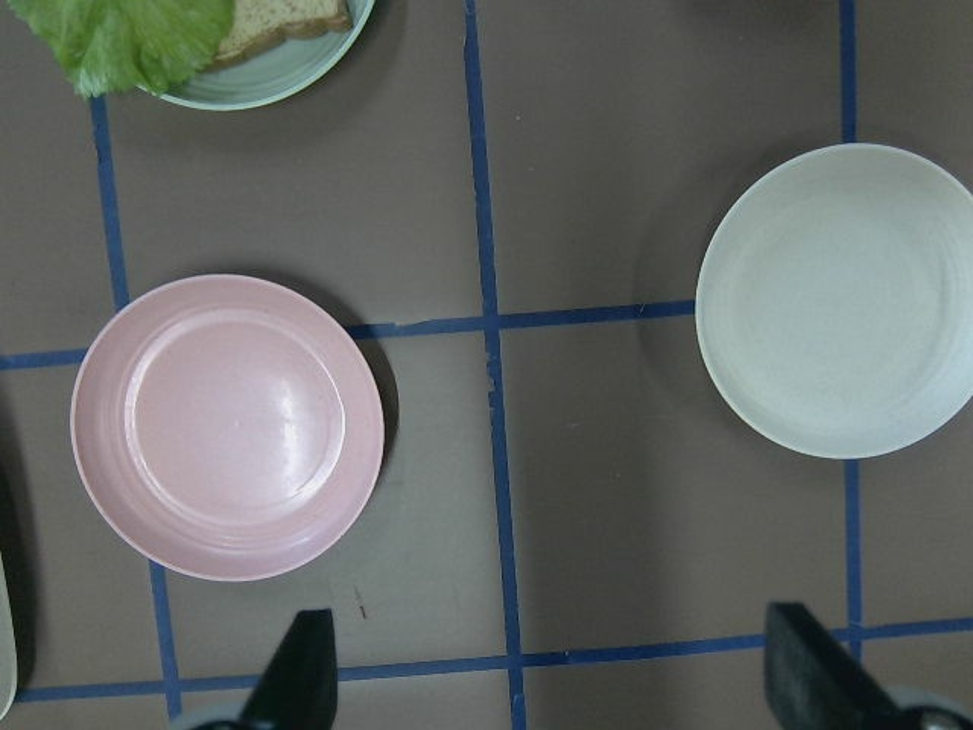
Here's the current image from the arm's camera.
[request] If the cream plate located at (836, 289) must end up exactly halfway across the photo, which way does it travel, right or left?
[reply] left
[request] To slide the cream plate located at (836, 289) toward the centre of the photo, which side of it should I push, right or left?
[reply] right
